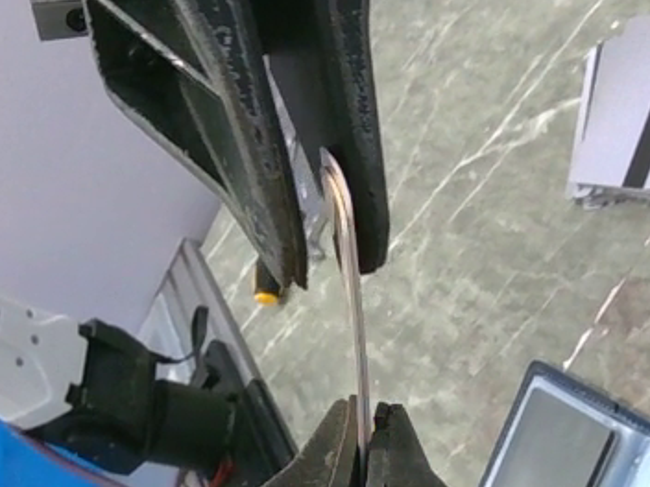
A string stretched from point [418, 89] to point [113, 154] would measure 36 cm.
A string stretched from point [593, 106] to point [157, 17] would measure 27 cm.
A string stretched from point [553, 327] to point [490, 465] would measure 7 cm.
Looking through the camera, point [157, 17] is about 17 cm away.
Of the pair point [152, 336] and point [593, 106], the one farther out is point [152, 336].
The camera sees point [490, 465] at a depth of 37 cm.
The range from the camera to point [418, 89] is 57 cm.
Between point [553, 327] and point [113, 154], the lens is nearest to point [553, 327].
